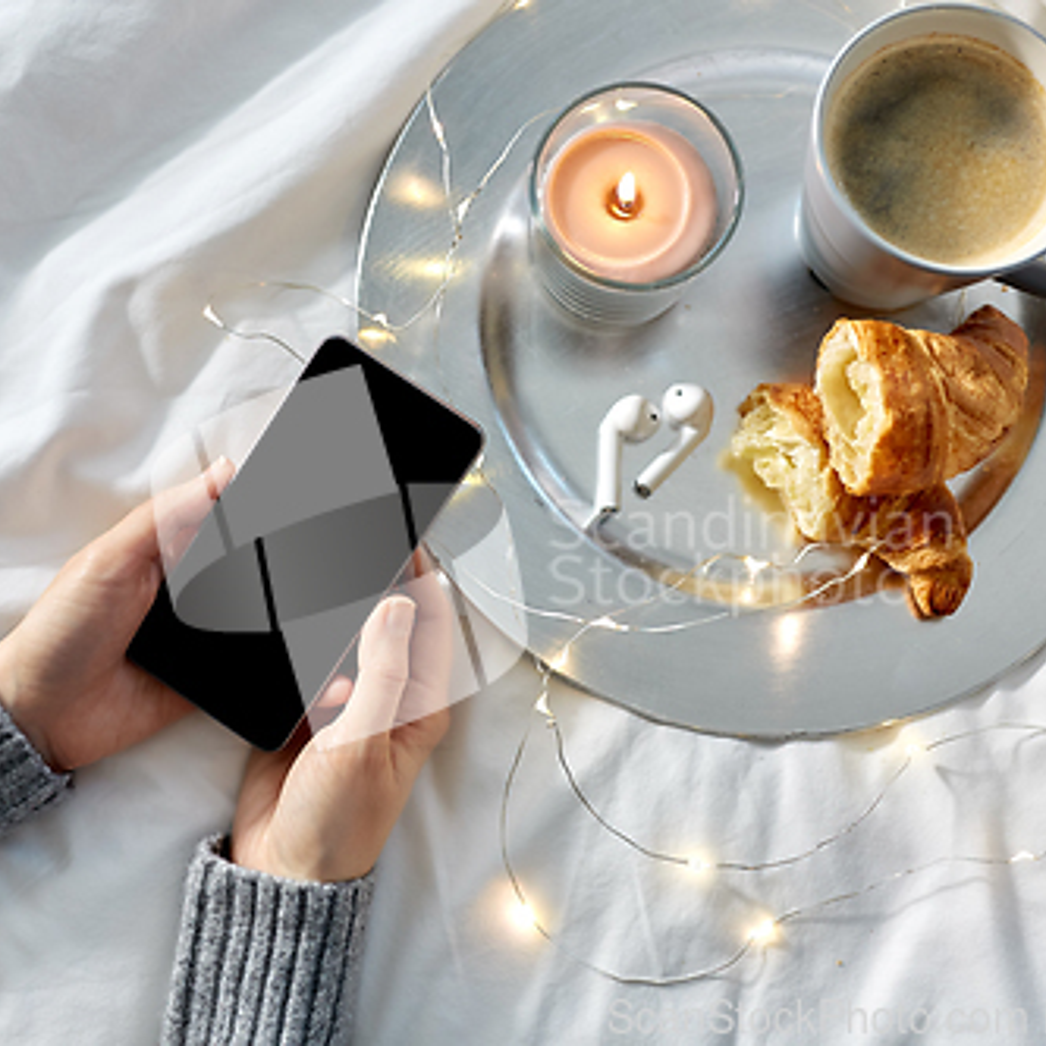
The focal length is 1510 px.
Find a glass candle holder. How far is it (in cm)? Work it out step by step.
Position in the image: (632, 202)
Opposite edges: (585, 318), (673, 89)
Span in the image = sqrt((673 - 585)^2 + (318 - 89)^2) = 245 px
Real span: about 9.1 cm
Distance = focal length * real span / span in the image = 1510 * 9.1 / 245 = 56.1 cm
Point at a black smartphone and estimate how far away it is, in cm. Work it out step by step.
Position in the image: (306, 544)
Opposite edges: (199, 705), (409, 381)
Span in the image = sqrt((409 - 199)^2 + (705 - 381)^2) = 386 px
Real span: about 14.7 cm
Distance = focal length * real span / span in the image = 1510 * 14.7 / 386 = 57.5 cm
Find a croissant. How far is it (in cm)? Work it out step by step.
Position in the image: (843, 513)
Opposite edges: (739, 406), (965, 588)
Span in the image = sqrt((965 - 739)^2 + (588 - 406)^2) = 290 px
Real span: about 10.6 cm
Distance = focal length * real span / span in the image = 1510 * 10.6 / 290 = 55.2 cm
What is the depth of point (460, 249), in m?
0.585
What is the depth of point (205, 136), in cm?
60.6
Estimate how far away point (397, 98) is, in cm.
59.4
